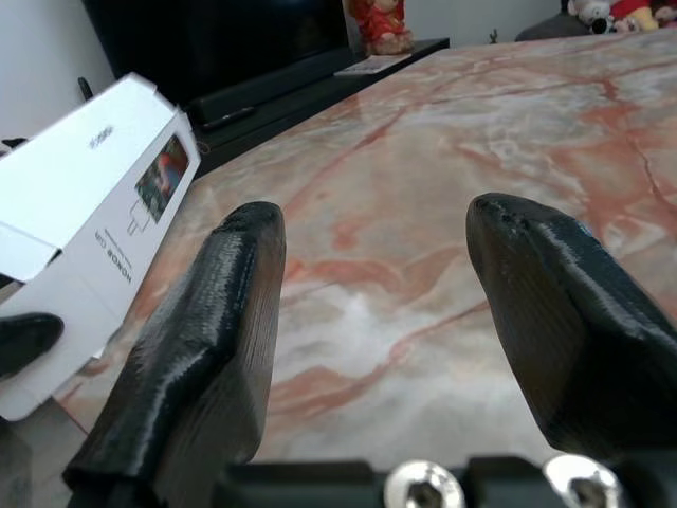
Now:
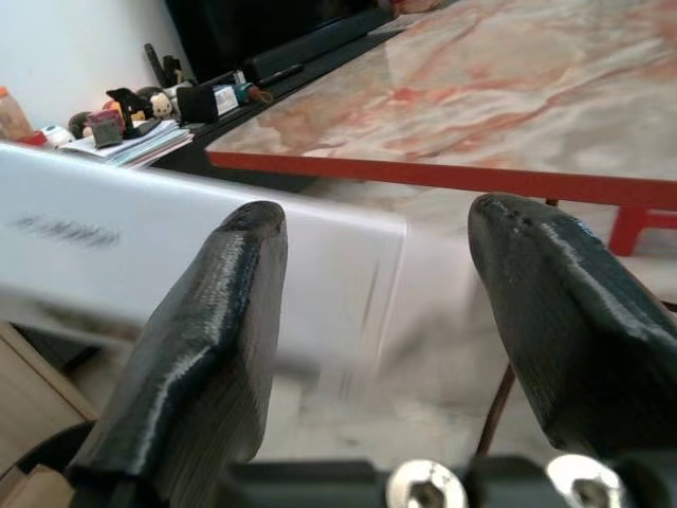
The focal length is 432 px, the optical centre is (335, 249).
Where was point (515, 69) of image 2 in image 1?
[386, 245]
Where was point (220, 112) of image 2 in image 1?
hidden
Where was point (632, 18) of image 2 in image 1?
[558, 168]
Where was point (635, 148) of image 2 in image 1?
out of view
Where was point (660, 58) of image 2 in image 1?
hidden
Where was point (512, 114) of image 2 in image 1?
[322, 386]
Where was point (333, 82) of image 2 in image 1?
[198, 195]
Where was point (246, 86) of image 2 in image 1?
hidden
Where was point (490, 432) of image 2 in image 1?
out of view
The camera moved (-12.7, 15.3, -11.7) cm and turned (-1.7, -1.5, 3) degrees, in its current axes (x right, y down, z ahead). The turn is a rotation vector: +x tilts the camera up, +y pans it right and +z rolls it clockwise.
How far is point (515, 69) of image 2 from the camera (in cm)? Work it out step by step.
In image 1: (386, 245)
Lens distortion: small
Without the rotation = (386, 245) rotated by (1.7, 1.5, -3) degrees = (397, 229)
Disparity in y = 229 - 69 = 160 px
Pixels from centre = 229 - 249 = -20 px
Depth = (focal length * move down - pixels from centre * move ahead) / disparity = (432 * 15.3 - (-20) * (-11.7)) / 160 = (6609.6 - 234) / 160 = 6375.6 / 160 = 39.8 cm
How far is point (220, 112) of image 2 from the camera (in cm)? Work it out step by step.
In image 1: hidden, so can't triangulate
Depth by eye: about 117.8 cm
